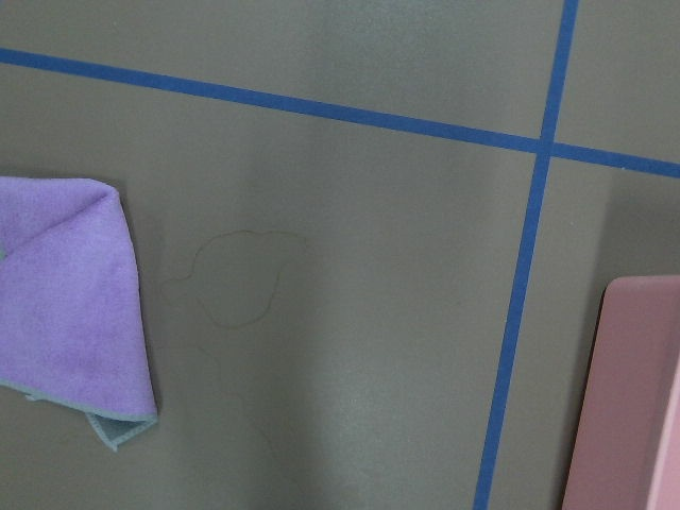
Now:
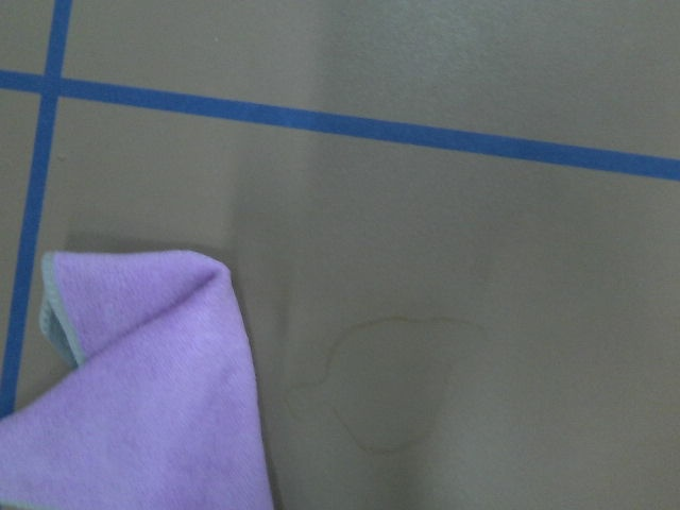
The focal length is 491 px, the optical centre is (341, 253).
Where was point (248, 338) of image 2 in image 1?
[132, 243]
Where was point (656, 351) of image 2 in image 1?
[421, 255]
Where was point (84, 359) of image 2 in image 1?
[4, 256]
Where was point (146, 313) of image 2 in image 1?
[53, 221]
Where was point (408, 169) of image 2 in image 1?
[254, 124]
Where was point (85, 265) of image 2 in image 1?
[7, 183]
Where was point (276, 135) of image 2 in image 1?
[158, 96]
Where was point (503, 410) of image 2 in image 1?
[317, 297]
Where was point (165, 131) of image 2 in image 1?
[74, 89]
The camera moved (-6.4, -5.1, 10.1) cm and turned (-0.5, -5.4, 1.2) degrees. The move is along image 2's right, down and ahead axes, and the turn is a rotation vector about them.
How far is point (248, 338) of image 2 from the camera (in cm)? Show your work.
In image 1: (132, 243)
Lens distortion: small
Corrected for the turn = (132, 243) rotated by (0.5, 5.4, -1.2) degrees = (184, 243)
Shift in y = 243 − 338 = -95 px
Pixels from centre = 243 − 253 = -10 px
Depth = (focal length × move down − pixels from centre × move ahead) ÷ shift = (491 × (-5.1) − (-10) × 10.1) ÷ (-95) = (-2504.1 − (-101)) ÷ (-95) = -2403.1 ÷ (-95) = 25.3 cm
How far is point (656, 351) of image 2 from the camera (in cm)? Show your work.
In image 1: (421, 255)
Lens distortion: small
Corrected for the turn = (421, 255) rotated by (0.5, 5.4, -1.2) degrees = (469, 249)
Shift in x = 469 − 656 = -187 px
Pixels from centre = 469 − 341 = 128 px
Depth = (focal length × move right − pixels from centre × move ahead) ÷ shift = (491 × (-6.4) − 128 × 10.1) ÷ (-187) = (-3142.4 − 1292.8) ÷ (-187) = -4435.2 ÷ (-187) = 23.7 cm
